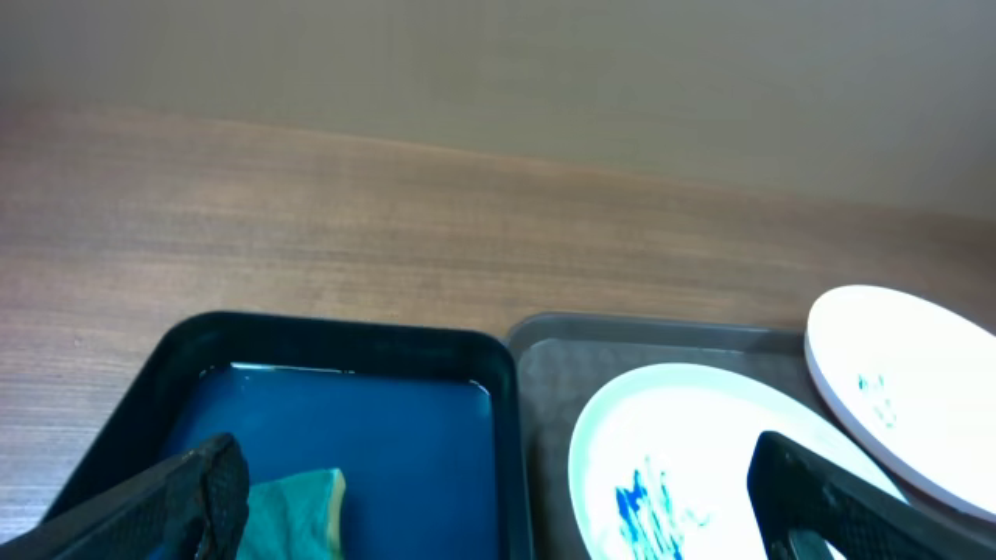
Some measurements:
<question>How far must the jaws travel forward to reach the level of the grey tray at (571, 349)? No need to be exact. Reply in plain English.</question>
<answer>Ignoring sideways offset, the grey tray at (571, 349) is ahead of the fingertips along the tool axis by 23 centimetres.</answer>
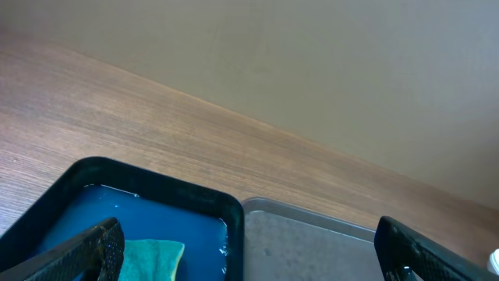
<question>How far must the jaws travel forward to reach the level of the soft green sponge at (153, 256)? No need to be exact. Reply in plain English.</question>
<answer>Ignoring sideways offset, the soft green sponge at (153, 256) is ahead of the fingertips along the tool axis by 8 centimetres.</answer>
